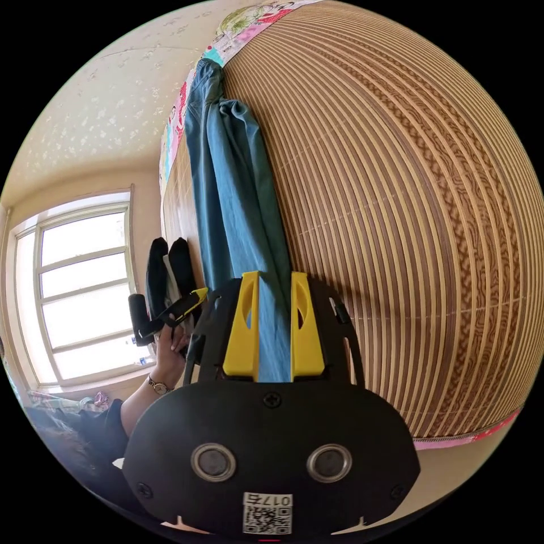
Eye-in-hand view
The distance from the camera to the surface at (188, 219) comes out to 16.1 in.
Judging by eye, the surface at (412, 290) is 3.4 in from the camera.
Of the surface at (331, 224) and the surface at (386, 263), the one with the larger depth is the surface at (331, 224).
